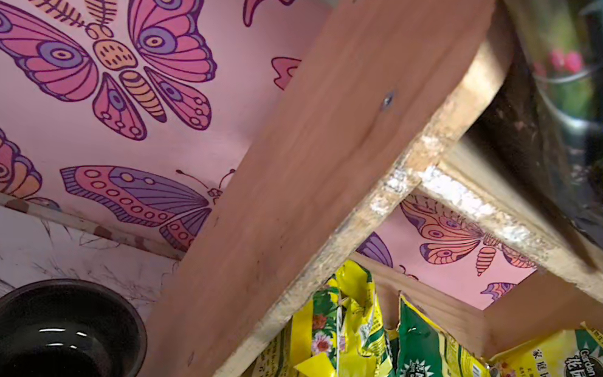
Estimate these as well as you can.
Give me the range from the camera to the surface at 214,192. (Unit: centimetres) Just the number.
58.2
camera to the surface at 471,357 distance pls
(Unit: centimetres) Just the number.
41.1
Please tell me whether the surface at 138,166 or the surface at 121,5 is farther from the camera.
surface at 138,166
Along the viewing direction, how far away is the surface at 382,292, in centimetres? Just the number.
42.5
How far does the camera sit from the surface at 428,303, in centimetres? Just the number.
46.5
